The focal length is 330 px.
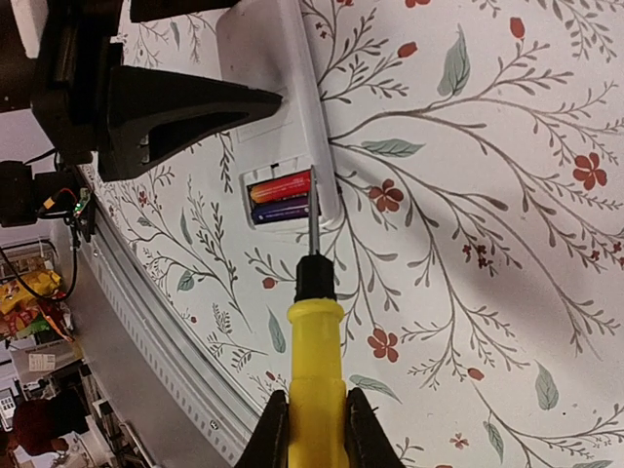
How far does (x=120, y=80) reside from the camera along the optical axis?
8.9cm

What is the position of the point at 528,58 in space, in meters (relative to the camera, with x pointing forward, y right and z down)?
(0.098, 0.083, -0.067)

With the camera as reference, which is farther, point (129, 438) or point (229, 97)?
point (129, 438)

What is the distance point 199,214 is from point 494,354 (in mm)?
202

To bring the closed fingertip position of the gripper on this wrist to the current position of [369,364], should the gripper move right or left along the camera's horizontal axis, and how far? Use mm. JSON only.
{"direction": "right", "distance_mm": 28}

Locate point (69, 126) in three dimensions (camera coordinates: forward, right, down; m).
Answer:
(0.096, -0.090, -0.039)

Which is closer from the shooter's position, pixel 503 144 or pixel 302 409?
pixel 302 409

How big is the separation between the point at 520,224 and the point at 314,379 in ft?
0.312

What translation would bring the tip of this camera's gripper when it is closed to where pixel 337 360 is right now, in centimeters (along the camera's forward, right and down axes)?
(0.0, 0.6, -1.5)

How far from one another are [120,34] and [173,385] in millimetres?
393

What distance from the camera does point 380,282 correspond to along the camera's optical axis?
15.3cm

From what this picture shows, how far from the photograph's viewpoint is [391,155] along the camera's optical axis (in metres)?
0.140

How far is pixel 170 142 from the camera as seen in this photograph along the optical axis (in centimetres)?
14.0

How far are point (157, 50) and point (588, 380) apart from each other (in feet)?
1.197

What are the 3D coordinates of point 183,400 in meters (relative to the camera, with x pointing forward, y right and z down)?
(0.305, -0.138, 0.178)

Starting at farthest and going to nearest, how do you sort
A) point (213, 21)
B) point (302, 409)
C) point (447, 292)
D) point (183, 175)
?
point (183, 175) → point (213, 21) → point (447, 292) → point (302, 409)

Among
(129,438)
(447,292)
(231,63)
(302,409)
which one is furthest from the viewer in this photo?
(129,438)

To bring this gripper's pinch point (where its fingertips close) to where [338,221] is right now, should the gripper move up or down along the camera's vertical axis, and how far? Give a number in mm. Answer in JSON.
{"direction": "up", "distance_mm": 57}

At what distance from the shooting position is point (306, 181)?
0.151 meters

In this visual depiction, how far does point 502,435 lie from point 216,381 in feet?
0.727

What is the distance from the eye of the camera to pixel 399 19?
125mm

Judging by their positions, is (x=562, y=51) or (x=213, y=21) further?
(x=213, y=21)

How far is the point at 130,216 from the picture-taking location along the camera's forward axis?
0.993 ft

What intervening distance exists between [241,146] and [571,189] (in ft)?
0.512

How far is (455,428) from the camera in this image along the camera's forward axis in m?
0.140

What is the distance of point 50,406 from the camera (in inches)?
68.85

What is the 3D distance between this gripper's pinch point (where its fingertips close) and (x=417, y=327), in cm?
7.1
